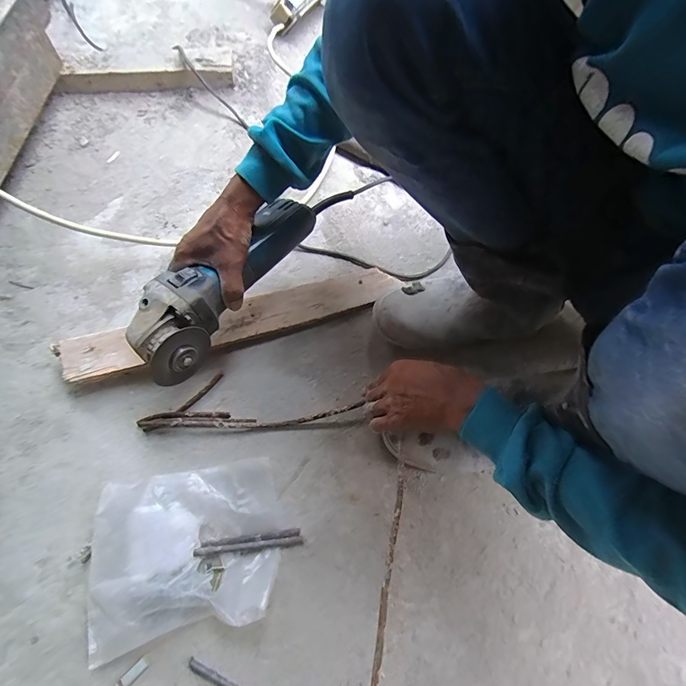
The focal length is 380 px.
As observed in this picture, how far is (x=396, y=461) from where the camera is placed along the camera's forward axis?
1.599ft

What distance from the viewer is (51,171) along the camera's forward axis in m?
0.63

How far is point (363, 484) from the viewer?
1.564 feet

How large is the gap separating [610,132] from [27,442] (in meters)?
0.64

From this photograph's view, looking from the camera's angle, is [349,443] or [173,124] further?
[173,124]

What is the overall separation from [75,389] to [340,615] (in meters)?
0.42

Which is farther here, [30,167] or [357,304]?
[30,167]

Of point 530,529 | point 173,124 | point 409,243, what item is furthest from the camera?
point 173,124

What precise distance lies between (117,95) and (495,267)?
2.453ft

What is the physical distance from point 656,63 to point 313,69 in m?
0.28

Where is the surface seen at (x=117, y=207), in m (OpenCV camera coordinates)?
(-0.360, -0.216, 0.613)

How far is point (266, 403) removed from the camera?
506 millimetres

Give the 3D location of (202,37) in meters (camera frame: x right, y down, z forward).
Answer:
(-0.288, -0.625, 0.786)

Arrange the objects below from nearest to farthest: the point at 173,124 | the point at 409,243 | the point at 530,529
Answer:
1. the point at 530,529
2. the point at 409,243
3. the point at 173,124

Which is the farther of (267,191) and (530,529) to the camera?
(530,529)

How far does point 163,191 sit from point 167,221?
0.213 feet

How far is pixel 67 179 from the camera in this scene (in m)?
0.62

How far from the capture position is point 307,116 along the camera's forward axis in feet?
1.24

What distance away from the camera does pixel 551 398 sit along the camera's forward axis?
1.132 feet

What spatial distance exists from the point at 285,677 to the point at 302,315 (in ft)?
1.35

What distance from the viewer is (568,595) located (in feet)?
1.44

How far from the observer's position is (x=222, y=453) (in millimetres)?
481

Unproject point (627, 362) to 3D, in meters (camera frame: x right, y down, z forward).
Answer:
(0.130, 0.009, 0.176)
